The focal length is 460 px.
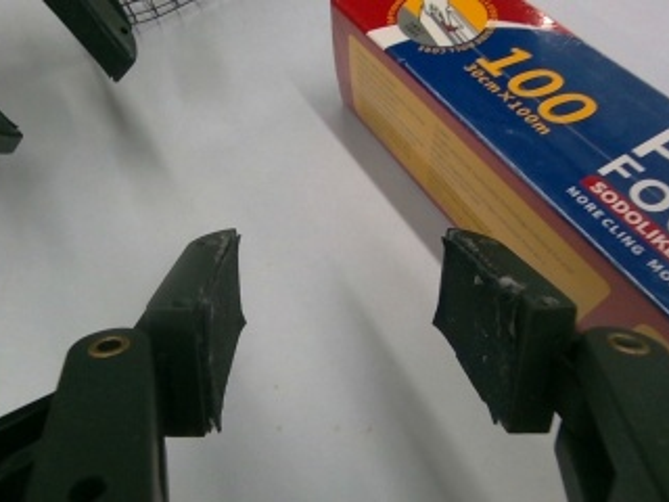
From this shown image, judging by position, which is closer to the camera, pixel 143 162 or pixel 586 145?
pixel 586 145

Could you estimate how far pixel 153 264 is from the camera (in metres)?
0.18

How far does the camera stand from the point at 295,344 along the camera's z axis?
0.528ft

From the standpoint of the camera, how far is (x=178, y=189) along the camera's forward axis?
20.2 centimetres

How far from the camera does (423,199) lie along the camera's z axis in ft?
0.61

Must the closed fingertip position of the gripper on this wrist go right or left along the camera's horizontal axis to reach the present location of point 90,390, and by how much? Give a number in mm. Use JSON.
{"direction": "left", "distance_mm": 37}

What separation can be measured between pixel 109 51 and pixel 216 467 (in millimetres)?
160

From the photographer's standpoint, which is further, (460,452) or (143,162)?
(143,162)

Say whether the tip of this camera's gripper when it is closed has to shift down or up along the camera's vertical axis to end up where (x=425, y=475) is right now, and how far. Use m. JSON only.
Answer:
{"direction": "down", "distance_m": 0.061}

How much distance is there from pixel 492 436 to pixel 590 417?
81mm

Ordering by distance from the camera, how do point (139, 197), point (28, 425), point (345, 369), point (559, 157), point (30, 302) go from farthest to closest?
point (139, 197), point (30, 302), point (345, 369), point (559, 157), point (28, 425)

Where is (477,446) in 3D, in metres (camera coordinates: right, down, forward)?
(0.044, 0.060, 0.140)

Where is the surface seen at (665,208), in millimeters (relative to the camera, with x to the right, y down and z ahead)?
(81, -11, 114)

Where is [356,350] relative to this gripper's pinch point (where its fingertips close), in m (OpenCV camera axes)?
(0.004, 0.028, 0.045)

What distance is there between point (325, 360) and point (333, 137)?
4.04 inches

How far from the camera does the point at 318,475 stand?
14.0 centimetres

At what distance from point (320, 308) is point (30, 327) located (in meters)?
0.12

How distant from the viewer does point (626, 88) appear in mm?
134

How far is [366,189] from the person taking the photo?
191mm

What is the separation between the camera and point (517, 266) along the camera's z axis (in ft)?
0.28

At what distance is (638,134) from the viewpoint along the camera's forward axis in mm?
125

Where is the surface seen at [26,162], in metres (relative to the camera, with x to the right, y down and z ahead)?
(-0.156, -0.045, 0.222)

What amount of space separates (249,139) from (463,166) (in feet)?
0.35

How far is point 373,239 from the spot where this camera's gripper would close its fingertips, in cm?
6.8

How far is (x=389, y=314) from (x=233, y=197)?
0.280ft

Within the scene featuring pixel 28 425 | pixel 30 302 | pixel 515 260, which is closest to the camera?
pixel 28 425

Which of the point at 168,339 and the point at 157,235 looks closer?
the point at 168,339
